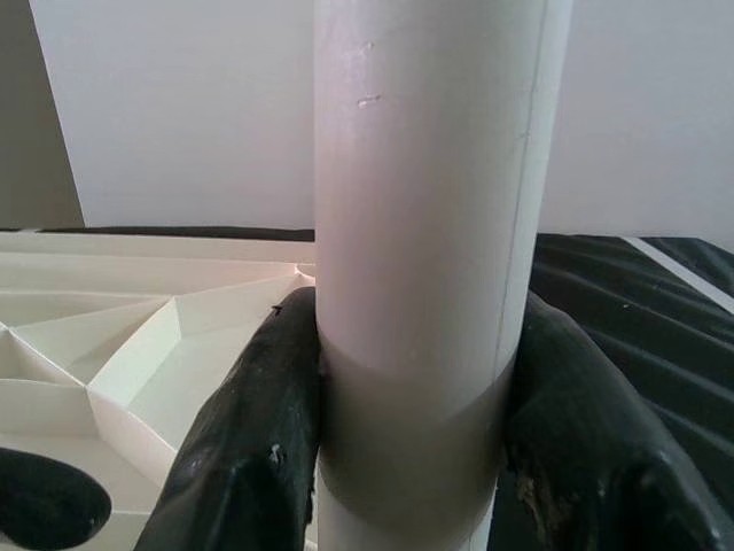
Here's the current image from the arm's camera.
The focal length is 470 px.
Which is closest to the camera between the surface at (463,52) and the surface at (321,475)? the surface at (463,52)
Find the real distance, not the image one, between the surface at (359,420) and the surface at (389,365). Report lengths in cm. 1.2 cm
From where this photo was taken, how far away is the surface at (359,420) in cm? 7.1 cm
